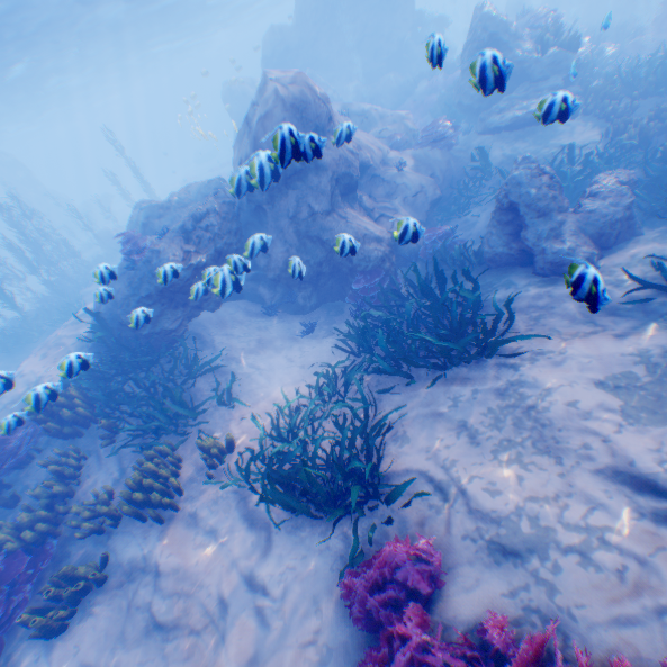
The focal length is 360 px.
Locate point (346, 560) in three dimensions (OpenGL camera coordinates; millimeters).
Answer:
(201, -3361, -5300)

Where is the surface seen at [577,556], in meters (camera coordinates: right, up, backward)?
(2.68, -2.45, -3.89)

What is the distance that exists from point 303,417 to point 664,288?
6794 millimetres

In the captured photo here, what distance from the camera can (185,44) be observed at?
4555 cm

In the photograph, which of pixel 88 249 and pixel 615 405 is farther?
pixel 88 249

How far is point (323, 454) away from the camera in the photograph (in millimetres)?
6567

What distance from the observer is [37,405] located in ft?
21.7

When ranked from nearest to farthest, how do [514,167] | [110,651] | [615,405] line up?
[615,405] → [110,651] → [514,167]

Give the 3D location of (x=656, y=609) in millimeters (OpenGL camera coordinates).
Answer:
(3078, -2629, -3365)

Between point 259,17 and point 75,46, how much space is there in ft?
114

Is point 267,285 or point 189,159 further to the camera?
point 189,159

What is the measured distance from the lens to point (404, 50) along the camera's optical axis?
89.9 ft

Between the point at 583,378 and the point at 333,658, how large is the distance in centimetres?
521

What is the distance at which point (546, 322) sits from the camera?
6663mm

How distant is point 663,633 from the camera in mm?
3240

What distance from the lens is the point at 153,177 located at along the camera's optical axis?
72299 mm

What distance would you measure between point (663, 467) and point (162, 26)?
151 ft

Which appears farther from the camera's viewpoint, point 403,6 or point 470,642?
point 403,6

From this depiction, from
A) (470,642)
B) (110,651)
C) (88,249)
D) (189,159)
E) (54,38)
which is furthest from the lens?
(189,159)

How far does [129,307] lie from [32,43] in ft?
87.2

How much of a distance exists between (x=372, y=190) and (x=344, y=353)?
238 inches

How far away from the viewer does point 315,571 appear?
5.37 meters

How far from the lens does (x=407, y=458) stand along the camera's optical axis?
598 cm
